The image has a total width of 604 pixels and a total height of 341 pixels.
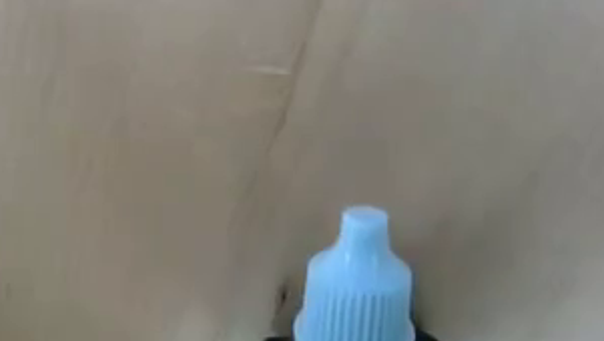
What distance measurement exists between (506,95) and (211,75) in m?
0.037

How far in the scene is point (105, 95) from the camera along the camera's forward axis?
0.279 ft

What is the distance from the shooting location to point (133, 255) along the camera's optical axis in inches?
3.72

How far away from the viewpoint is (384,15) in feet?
0.262

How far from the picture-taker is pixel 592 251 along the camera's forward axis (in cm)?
9.2

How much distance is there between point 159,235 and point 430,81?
1.69 inches

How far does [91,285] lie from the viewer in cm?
9.7

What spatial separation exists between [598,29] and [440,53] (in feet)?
0.059

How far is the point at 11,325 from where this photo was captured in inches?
3.97

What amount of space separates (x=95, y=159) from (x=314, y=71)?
0.106 feet

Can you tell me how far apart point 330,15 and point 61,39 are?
34mm

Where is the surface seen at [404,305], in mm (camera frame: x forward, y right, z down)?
(86, 14, 18)

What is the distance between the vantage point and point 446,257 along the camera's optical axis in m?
0.093

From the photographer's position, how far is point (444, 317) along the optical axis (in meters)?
0.097

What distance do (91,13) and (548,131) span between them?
0.193ft

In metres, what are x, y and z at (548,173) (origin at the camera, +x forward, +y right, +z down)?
(0.087, 0.032, 0.001)

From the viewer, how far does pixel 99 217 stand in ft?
0.302

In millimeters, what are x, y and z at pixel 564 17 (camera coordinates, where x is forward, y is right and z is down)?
(79, 30, -17)
